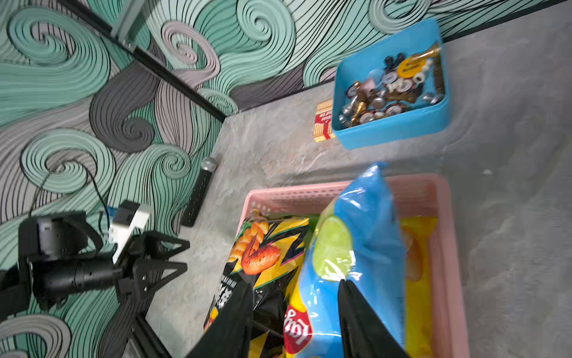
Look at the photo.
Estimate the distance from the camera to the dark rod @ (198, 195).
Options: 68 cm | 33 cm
68 cm
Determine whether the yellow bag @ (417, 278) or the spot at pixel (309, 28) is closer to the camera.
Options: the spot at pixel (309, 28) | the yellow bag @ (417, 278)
the yellow bag @ (417, 278)
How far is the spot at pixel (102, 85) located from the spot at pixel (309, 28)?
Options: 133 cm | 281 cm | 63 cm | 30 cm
63 cm
